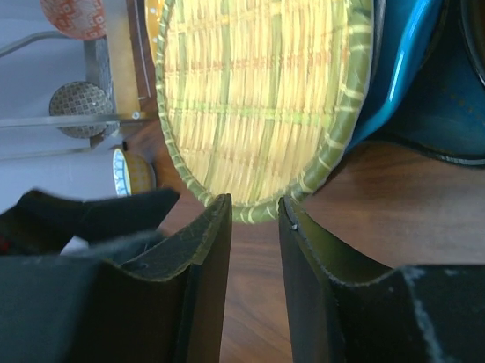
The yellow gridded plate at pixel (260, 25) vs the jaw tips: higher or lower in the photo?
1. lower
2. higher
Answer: 2. higher
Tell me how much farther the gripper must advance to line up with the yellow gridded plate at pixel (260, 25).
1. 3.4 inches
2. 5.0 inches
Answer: 1. 3.4 inches
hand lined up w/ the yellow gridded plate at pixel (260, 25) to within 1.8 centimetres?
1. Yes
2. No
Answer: 2. No
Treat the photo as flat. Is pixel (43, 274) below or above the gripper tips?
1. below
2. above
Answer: 1. below
